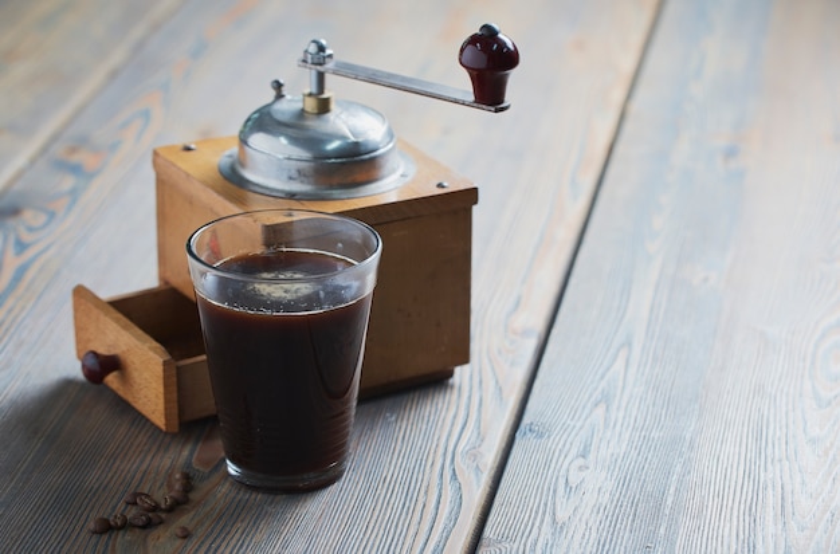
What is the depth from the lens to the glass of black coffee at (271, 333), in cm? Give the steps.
Opposite edges: (283, 208), (283, 490)
True span across the view ≈ 12.8 cm
Span in pixels = 490 - 208 = 282 px
Focal length ≈ 2120 px
Depth = focal length * true span / span in pixels = 2120 * 12.8 / 282 = 96.2 cm
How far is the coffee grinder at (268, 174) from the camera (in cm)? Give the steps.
Opposite edges: (71, 291), (471, 288)
True span across the view ≈ 19.8 cm
Span in pixels = sqrt((471 - 71)^2 + (291 - 288)^2) = 400 px
Depth = focal length * true span / span in pixels = 2120 * 19.8 / 400 = 104.9 cm
